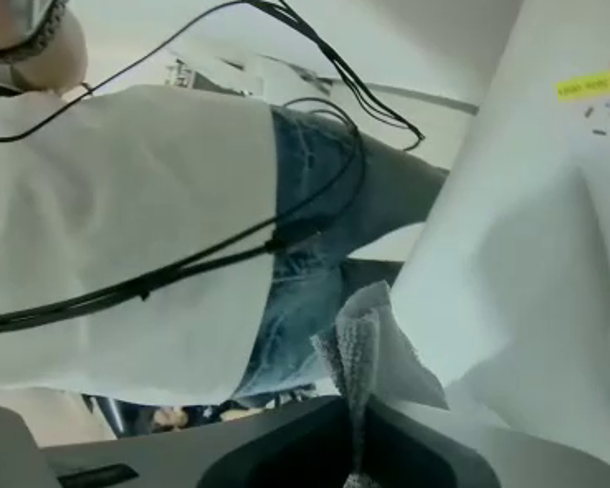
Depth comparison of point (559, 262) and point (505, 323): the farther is point (505, 323).
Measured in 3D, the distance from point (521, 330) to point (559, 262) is 5.2 centimeters.
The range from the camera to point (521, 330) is 12.2 centimeters.
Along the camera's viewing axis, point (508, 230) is 13.5 centimeters out.
